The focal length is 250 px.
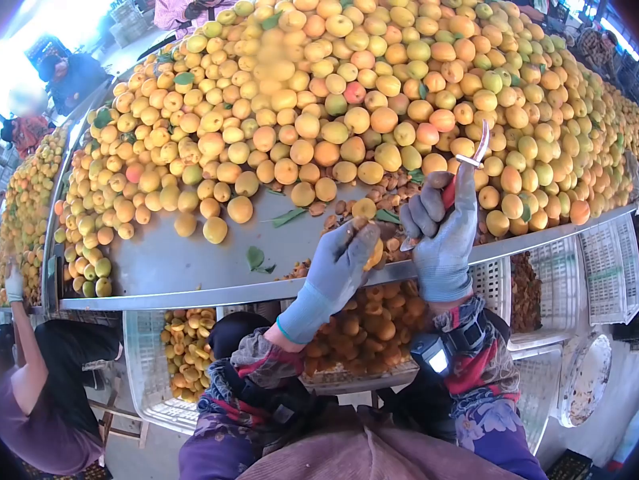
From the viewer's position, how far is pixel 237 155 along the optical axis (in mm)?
409

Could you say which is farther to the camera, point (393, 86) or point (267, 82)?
point (267, 82)

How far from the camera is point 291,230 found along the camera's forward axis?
416 mm

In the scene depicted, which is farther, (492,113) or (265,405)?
(492,113)

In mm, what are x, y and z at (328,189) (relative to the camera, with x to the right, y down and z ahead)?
(15, -84, 401)

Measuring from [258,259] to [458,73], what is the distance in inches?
19.46

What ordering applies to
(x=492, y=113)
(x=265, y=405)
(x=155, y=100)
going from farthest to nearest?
(x=155, y=100) → (x=492, y=113) → (x=265, y=405)

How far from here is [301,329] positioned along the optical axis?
0.25 metres

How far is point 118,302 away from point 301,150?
1.470 ft

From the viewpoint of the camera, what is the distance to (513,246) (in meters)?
0.33

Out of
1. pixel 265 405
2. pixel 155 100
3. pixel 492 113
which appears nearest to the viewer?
pixel 265 405

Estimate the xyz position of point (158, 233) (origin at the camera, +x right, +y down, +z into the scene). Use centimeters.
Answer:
(-34.4, -1.4, 44.2)

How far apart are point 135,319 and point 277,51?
0.79 metres

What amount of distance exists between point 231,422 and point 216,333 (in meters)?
0.14

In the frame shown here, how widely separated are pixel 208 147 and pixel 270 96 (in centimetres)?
15.8

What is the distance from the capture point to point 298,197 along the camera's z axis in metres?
0.40

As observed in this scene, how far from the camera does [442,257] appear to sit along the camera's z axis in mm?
224

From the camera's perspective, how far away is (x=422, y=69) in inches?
13.56

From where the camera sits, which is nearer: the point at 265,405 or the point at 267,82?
the point at 265,405

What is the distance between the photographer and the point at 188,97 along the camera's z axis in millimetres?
399

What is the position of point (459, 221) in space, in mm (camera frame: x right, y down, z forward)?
(138, -18, 215)

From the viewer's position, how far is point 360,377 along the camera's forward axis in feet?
1.65

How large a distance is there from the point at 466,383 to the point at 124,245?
70.0 centimetres
